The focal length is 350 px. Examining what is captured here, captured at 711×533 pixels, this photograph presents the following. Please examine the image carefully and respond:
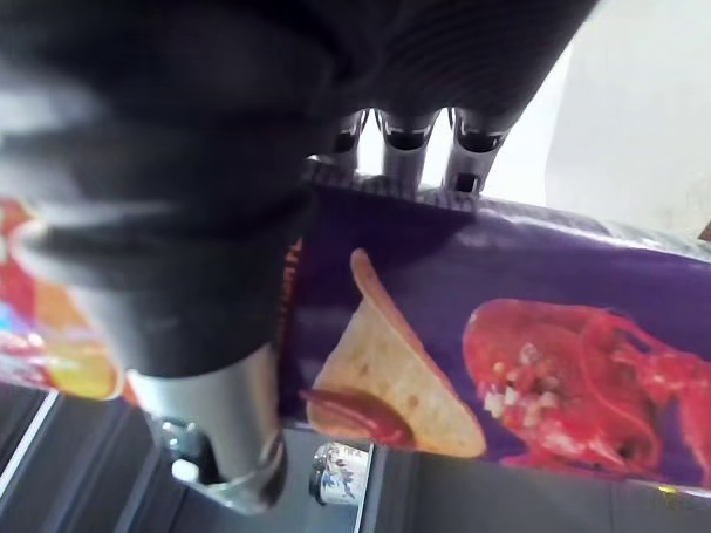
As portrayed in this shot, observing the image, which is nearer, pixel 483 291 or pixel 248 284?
pixel 248 284

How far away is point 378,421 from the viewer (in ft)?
0.280

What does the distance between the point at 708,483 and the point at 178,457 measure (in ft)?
0.416

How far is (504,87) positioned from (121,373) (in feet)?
0.343

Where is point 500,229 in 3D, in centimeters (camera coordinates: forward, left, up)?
(8.7, -3.5, 0.9)

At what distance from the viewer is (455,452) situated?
0.088 m

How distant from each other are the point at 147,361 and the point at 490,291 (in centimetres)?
7.5

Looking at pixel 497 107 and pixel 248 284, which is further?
pixel 497 107

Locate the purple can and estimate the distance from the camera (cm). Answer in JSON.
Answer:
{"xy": [560, 349], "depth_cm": 8.7}

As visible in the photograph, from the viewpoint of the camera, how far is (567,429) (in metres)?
0.088

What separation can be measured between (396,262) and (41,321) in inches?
3.19

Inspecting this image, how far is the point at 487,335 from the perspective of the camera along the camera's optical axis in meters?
0.087

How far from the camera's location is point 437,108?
0.261ft

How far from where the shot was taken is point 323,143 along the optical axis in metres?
0.062

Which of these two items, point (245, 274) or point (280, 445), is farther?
point (280, 445)

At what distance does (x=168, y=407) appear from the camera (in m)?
0.063

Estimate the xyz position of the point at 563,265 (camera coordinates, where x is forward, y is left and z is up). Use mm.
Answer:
(88, -50, 0)

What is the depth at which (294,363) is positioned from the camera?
3.28 inches
